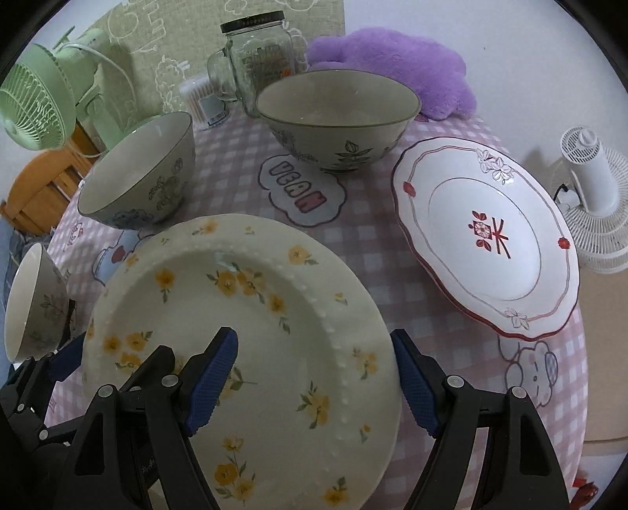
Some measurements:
As seen in the photo, which lies farther from the camera: point <132, 150> or point <218, 280>? That would be point <132, 150>.
At what distance from the camera does point <299, 366> appear? About 0.119 meters from the camera.
Quick check: how far is the red-patterned plate located at <486, 240> from point <299, 366>? Just about 0.161 meters.
If you measured from the camera, how much farther would point <146, 198> be than point <347, 325>? About 0.029 meters.
Camera distance of the red-patterned plate located at <486, 240>? The camera is 0.149 meters from the red-patterned plate located at <486, 240>.
At what distance from the camera does point <515, 259> appear? 0.141 meters or so.
I want to know how far point <328, 394> is from the camera. I'd say 0.101 meters.
